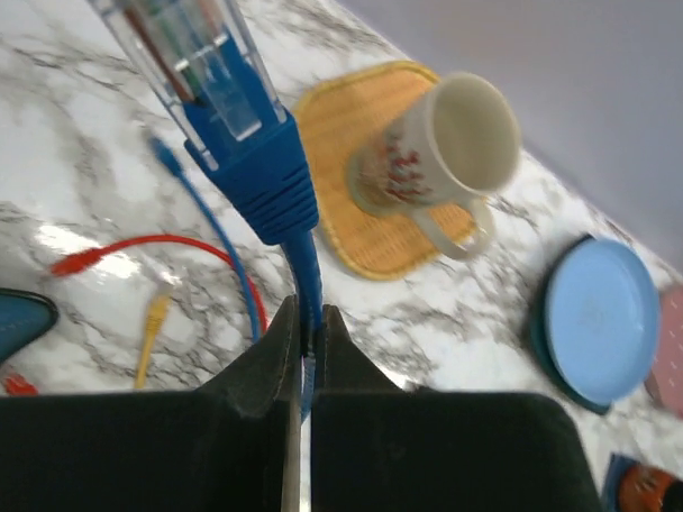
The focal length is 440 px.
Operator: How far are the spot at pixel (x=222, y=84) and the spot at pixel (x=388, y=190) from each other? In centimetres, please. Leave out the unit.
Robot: 29.5
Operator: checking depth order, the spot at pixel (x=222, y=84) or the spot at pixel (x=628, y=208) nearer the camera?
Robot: spot at pixel (x=222, y=84)
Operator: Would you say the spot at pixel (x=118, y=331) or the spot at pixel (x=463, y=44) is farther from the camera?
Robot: spot at pixel (x=463, y=44)
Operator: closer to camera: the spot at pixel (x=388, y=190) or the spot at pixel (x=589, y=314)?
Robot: spot at pixel (x=388, y=190)
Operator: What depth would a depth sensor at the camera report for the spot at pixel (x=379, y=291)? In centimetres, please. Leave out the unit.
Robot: 44.4
